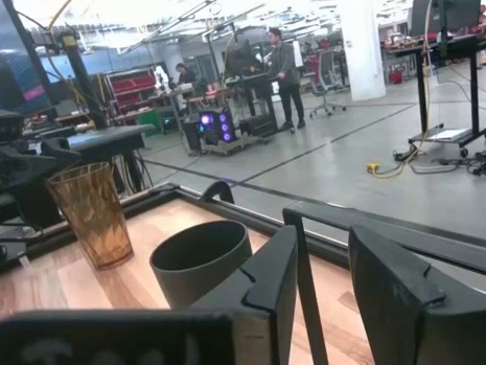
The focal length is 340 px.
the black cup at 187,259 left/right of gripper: left
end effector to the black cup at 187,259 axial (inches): 6.3
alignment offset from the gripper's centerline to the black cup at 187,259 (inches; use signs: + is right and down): (-4.0, 4.6)
